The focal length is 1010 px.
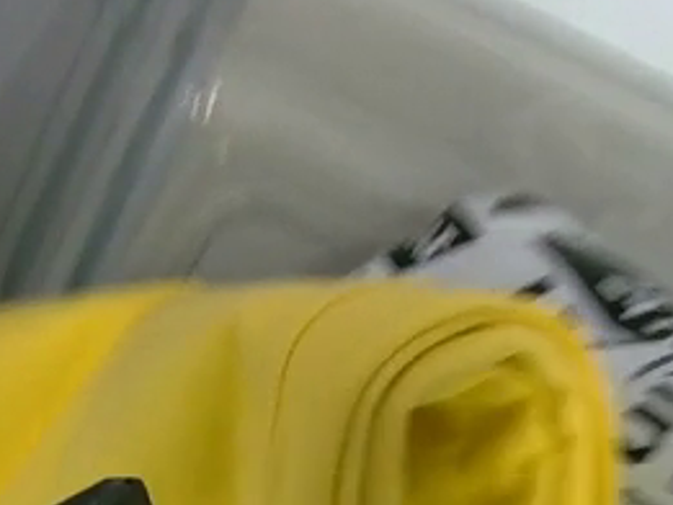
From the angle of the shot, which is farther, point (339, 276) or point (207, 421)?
point (339, 276)

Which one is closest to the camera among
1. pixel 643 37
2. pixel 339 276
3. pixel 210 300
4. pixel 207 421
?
pixel 207 421

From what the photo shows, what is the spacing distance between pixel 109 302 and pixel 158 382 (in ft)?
0.317

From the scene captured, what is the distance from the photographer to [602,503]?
7.80 inches

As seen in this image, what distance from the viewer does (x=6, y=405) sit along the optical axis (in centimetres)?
30.6

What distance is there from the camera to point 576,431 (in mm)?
199

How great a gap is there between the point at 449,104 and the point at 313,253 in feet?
0.249

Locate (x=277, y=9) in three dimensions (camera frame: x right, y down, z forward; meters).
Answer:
(-0.021, -0.090, 0.393)

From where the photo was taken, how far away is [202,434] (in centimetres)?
21.1

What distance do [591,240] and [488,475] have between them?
14.6 centimetres

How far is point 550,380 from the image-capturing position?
196 mm

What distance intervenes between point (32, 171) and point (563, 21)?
0.696 feet

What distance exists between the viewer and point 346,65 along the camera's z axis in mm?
378

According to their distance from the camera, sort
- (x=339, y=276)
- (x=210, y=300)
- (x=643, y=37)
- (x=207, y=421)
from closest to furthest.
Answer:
(x=207, y=421) < (x=210, y=300) < (x=339, y=276) < (x=643, y=37)

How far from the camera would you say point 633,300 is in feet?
0.959

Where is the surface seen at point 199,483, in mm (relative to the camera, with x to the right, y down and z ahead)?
(-28, 48, 208)

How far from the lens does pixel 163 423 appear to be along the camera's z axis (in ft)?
0.718

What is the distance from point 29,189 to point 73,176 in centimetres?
2.3

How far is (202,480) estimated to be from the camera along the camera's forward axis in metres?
0.208

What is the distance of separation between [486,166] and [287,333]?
18.0 centimetres

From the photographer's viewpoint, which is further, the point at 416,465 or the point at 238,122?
the point at 238,122

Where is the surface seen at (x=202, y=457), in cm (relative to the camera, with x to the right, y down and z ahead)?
(-2.8, 4.3, 20.9)

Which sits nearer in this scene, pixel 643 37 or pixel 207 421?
pixel 207 421
